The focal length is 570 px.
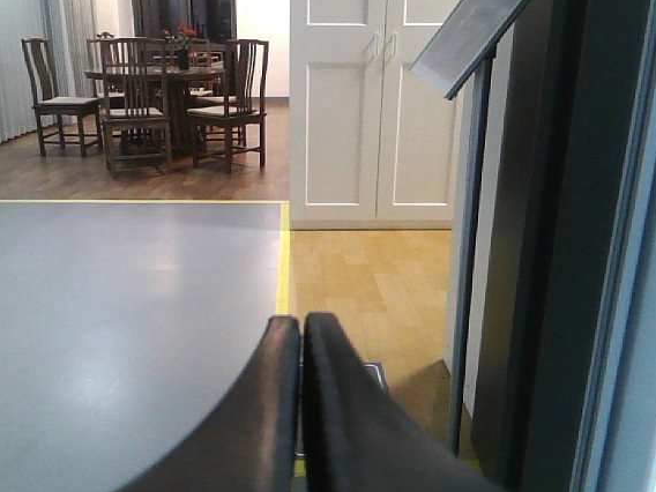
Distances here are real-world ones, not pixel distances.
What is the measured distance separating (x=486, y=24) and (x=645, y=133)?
1.600ft

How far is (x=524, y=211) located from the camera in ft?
1.433

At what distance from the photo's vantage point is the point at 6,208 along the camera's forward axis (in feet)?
11.784

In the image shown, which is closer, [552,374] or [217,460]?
[217,460]

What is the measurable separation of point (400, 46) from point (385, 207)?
862 millimetres

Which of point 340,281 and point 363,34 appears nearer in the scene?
point 340,281

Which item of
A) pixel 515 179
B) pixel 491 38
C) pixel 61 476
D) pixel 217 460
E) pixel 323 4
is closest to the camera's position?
pixel 217 460

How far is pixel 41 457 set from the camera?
1.358 m

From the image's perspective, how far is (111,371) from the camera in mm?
1711

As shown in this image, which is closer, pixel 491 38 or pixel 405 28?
pixel 491 38

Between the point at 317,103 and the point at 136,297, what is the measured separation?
1536 mm

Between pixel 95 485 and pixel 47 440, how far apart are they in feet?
0.739

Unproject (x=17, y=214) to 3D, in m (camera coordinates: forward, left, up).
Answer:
(3.485, 1.933, 0.197)

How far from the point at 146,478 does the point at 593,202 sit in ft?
1.212

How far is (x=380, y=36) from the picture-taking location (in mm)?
3005

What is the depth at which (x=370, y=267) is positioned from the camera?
8.665 feet

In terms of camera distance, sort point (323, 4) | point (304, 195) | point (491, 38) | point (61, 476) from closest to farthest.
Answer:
point (491, 38) → point (61, 476) → point (323, 4) → point (304, 195)

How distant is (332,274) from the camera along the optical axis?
2553mm

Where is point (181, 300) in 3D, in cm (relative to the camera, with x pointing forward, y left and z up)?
(218.2, 56.1, -21.1)

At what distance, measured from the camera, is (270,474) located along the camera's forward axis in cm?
6.3

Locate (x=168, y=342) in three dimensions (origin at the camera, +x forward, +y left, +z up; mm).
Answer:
(1894, 531, -319)

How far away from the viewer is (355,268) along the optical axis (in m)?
2.636

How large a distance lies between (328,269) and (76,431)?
136.3 cm
